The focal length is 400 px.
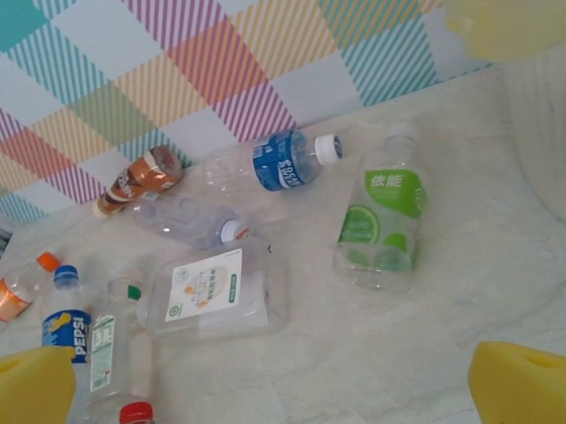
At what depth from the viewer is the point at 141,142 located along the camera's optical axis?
56.5cm

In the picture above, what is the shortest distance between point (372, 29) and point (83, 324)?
1.536ft

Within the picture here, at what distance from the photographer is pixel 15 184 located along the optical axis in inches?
26.06

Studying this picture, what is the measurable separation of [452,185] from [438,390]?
18.0 centimetres

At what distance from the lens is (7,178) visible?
0.649m

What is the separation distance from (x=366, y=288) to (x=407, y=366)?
0.074 meters

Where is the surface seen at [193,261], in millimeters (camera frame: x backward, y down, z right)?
(-411, 52, -93)

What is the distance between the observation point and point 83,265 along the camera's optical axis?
59.0 centimetres

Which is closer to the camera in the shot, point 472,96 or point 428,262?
point 428,262

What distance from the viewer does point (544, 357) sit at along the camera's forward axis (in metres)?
0.083

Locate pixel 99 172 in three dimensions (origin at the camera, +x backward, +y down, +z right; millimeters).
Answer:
(-626, -64, -295)

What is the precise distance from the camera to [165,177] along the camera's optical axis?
1.790 ft

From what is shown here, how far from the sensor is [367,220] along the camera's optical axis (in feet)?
1.082

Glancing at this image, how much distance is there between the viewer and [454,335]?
307mm

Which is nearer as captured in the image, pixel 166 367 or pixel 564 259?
pixel 564 259

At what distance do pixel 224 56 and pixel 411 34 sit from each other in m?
0.202

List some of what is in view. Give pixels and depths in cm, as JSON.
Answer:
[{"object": "green-label bottle", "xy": [383, 224], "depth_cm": 32.2}]

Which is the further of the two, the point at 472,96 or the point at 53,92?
the point at 53,92
